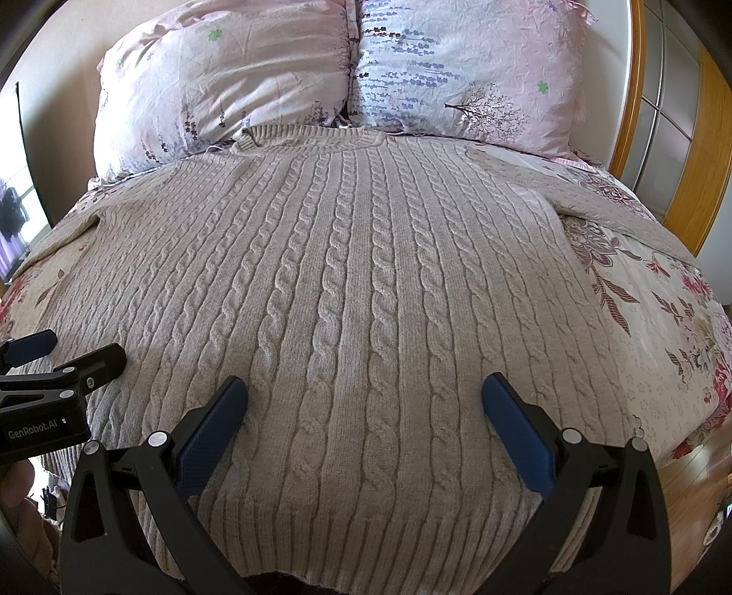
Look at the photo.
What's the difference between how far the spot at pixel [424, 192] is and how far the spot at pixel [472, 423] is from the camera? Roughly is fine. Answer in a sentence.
The spot at pixel [424, 192] is farther by 13 cm.

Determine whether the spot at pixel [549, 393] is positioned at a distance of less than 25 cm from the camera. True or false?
True

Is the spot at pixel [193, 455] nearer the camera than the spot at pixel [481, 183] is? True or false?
True

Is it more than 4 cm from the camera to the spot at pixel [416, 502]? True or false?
True

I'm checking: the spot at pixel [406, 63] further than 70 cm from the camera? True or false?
False

